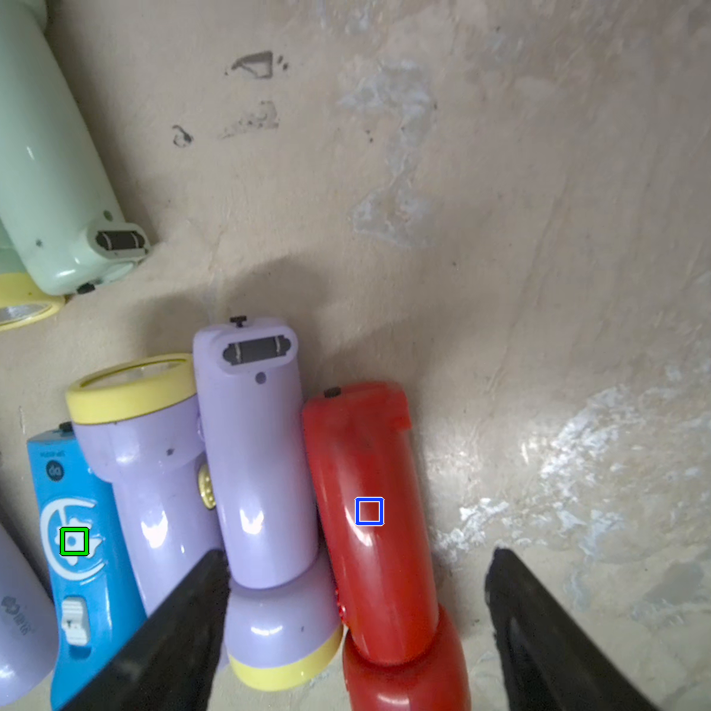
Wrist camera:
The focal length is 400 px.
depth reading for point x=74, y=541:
16.1 cm
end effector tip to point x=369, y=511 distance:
3.3 cm
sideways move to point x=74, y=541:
11.7 cm left
